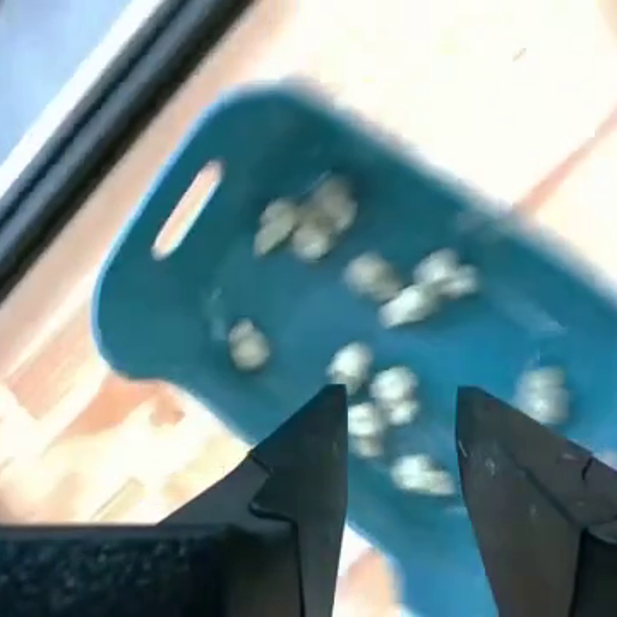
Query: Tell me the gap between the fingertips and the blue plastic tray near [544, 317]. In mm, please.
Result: 102 millimeters.
